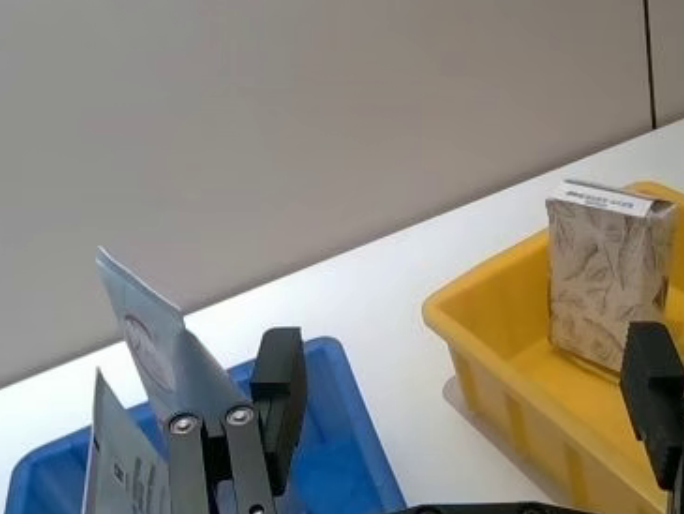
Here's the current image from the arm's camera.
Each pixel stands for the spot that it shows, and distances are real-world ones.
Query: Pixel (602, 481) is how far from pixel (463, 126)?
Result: 0.375m.
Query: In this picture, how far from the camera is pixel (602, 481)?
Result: 0.320m.
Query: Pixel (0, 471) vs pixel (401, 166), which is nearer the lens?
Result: Pixel (0, 471).
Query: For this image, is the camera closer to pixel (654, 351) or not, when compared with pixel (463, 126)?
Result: Yes.
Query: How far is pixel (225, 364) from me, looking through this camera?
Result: 0.547m.
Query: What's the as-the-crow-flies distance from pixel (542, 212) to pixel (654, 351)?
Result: 0.475m.
